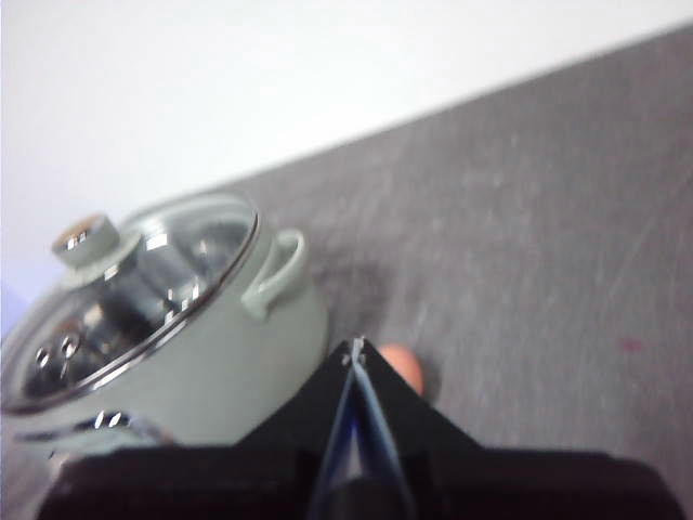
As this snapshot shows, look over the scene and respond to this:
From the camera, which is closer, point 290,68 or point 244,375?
point 244,375

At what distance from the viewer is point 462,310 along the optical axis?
1.315 ft

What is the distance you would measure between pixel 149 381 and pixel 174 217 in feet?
0.668

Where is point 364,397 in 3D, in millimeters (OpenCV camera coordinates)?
(2, 29, 103)

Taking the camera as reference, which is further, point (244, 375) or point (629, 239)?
point (629, 239)

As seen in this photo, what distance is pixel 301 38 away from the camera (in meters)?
0.762

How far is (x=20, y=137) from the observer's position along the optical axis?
1024mm

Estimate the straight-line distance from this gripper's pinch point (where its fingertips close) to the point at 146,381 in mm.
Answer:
211

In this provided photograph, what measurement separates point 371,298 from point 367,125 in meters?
0.456

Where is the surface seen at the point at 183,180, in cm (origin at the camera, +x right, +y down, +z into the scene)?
(-35.7, -16.2, 101.9)

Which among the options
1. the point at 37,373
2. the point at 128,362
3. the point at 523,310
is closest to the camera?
the point at 128,362

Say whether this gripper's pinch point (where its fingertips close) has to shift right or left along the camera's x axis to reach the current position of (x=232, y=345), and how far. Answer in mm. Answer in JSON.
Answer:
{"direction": "left", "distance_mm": 82}

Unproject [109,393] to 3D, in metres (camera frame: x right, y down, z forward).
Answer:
(-0.145, 0.080, 0.290)

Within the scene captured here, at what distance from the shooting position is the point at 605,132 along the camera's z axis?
1.653ft

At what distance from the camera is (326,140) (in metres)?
0.875

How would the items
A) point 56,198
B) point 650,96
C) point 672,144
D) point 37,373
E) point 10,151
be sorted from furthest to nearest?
1. point 56,198
2. point 10,151
3. point 650,96
4. point 672,144
5. point 37,373

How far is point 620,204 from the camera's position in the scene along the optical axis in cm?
41.3

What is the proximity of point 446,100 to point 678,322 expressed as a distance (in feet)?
1.813

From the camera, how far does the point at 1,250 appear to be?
131.0 cm

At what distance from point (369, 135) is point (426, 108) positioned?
0.330 feet

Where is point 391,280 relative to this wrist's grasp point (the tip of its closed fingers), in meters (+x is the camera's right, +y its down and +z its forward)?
(0.036, -0.005, 0.343)

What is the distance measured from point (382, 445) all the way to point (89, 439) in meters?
0.280

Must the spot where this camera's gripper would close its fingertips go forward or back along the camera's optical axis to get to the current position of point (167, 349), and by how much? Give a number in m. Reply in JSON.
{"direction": "forward", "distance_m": 0.164}

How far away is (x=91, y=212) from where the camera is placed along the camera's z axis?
44.95 inches

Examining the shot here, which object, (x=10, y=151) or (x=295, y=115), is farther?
(x=10, y=151)

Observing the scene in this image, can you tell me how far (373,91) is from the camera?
795 millimetres

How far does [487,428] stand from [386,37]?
23.99 inches
